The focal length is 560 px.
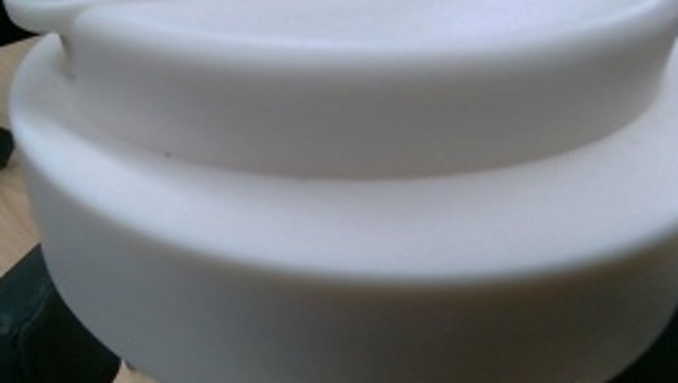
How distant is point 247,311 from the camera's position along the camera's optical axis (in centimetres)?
4.5

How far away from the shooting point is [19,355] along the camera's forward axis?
61 millimetres

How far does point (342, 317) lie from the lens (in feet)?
0.147

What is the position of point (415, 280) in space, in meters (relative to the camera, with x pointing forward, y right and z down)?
(0.044, 0.006, 0.007)

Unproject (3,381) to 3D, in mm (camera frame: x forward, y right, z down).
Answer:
(62, -39, 22)

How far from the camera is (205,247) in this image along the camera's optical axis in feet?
0.146

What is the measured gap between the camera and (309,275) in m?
0.044

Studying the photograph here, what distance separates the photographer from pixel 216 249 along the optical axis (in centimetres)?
4.4

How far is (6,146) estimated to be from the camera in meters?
0.334

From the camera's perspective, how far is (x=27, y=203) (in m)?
0.322

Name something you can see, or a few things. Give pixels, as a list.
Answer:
- white lid [379, 161]
